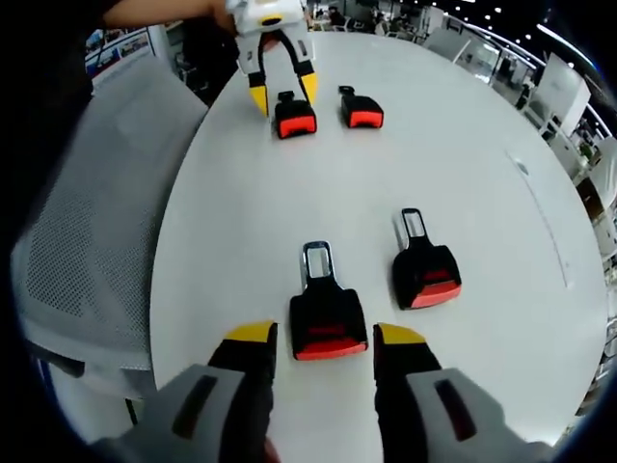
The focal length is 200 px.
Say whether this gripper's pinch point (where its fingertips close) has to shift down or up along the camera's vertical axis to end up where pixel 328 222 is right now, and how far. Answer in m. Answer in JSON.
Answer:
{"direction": "up", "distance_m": 0.074}

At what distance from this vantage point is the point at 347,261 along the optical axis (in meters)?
0.166

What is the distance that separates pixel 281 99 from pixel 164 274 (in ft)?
1.034

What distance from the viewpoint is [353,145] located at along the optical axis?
0.232 meters

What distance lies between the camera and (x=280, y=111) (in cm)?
22.4

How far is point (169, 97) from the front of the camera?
21.8cm

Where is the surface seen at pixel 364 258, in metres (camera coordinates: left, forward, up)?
(-0.042, 0.167, -0.019)

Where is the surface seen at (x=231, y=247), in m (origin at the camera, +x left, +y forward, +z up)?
(0.076, 0.175, -0.011)

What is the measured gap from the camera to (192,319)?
14.5 centimetres

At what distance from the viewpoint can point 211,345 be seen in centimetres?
13.6

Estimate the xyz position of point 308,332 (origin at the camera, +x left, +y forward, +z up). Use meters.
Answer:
(0.004, 0.120, -0.062)

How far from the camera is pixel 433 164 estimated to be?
0.219m

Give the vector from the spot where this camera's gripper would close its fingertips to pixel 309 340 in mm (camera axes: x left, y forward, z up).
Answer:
(7, -8, -5)

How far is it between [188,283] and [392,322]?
7.14 inches

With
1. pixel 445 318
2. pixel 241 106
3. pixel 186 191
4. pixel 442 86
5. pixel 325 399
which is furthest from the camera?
pixel 442 86

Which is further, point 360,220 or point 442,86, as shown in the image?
point 442,86

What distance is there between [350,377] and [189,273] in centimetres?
16.6

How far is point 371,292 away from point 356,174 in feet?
0.409

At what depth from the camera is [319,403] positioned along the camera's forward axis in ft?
0.377

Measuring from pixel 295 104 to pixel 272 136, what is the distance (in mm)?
55

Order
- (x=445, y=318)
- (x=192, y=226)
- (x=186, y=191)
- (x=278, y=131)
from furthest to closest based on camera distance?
(x=278, y=131) > (x=186, y=191) > (x=192, y=226) > (x=445, y=318)

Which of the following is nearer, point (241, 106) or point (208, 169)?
point (208, 169)

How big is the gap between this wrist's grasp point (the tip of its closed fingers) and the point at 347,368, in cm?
4.3

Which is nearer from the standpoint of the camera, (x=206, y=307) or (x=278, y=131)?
(x=206, y=307)

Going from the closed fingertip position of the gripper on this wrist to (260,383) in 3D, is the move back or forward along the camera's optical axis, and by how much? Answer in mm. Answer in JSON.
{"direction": "back", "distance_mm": 65}

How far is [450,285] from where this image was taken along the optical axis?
4.88 inches

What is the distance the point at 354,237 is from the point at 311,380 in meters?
0.124
